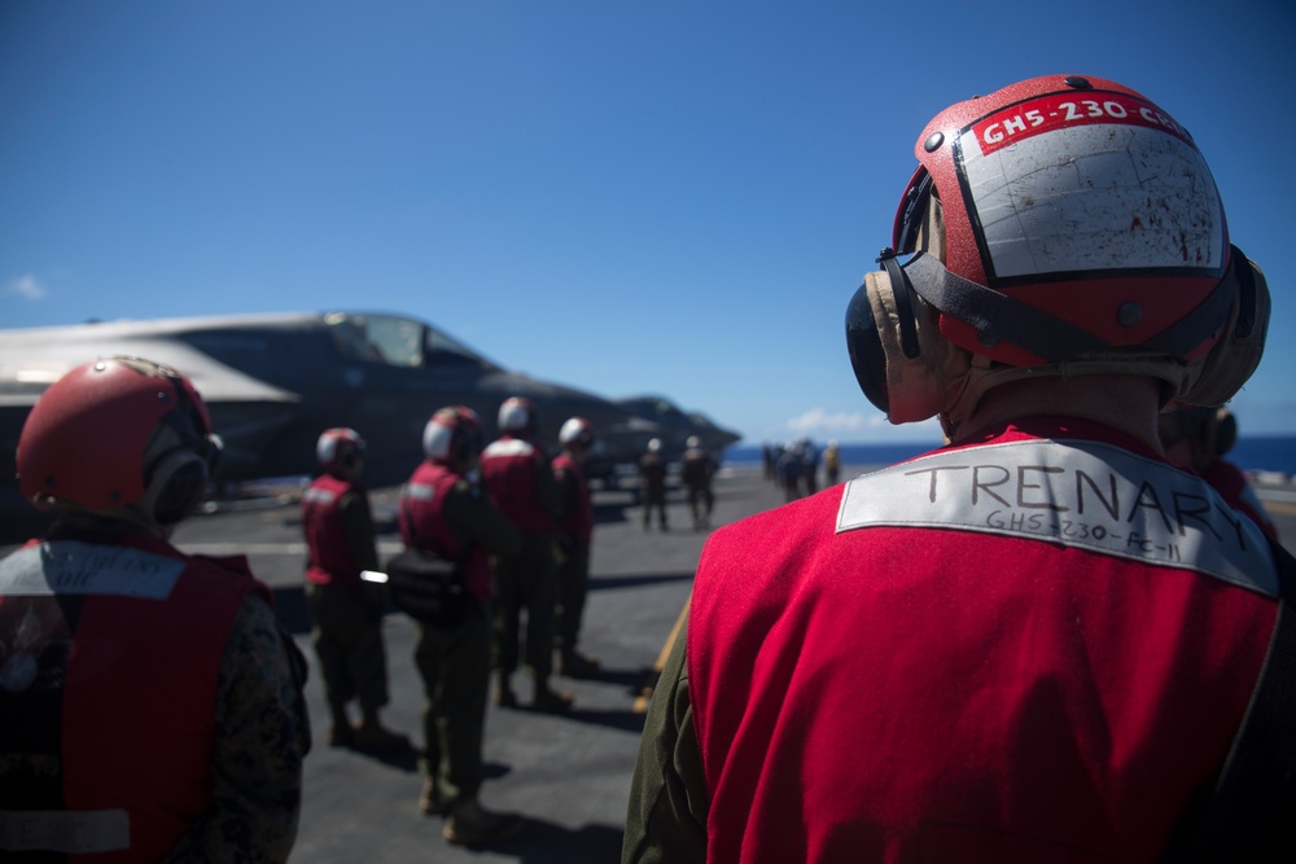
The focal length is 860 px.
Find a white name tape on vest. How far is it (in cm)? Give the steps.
Pixel: (1067, 507)
Opposite edges: (849, 483), (1261, 534)
Span in the image = √((1261 − 849)² + (534 − 483)²) = 415 px
Real span ≈ 23.6 cm
Distance = focal length × real span ÷ span in the image = 860 × 23.6 ÷ 415 = 48.9 cm
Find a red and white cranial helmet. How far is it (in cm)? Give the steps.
Pixel: (1056, 254)
Opposite edges: (866, 277), (1227, 235)
Span in the image = √((1227 − 866)² + (277 − 235)²) = 363 px
Real span ≈ 23.3 cm
Distance = focal length × real span ÷ span in the image = 860 × 23.3 ÷ 363 = 55.2 cm
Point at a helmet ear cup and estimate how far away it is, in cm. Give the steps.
Pixel: (1234, 340)
Opposite edges: (1209, 404), (1259, 268)
Span in the image = √((1259 − 1209)² + (404 − 268)²) = 145 px
Real span ≈ 10.0 cm
Distance = focal length × real span ÷ span in the image = 860 × 10.0 ÷ 145 = 59.3 cm
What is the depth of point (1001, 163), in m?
0.56
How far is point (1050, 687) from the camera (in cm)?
43.5
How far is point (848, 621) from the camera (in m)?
0.48
